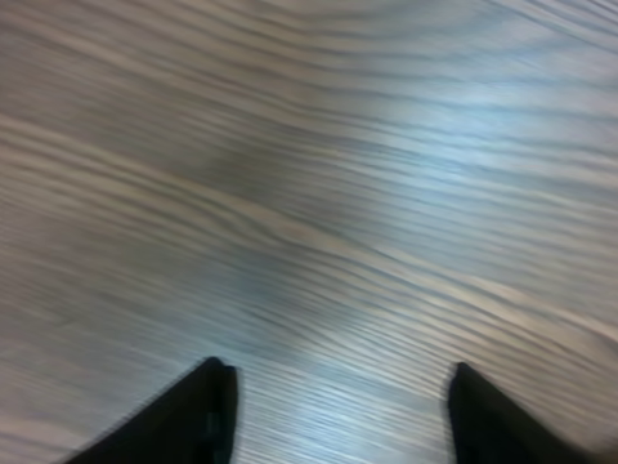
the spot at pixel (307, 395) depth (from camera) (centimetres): 23.1
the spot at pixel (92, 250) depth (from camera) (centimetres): 22.1
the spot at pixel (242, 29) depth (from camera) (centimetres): 19.2
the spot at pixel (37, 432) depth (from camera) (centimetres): 24.8
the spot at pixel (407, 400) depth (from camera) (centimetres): 22.8
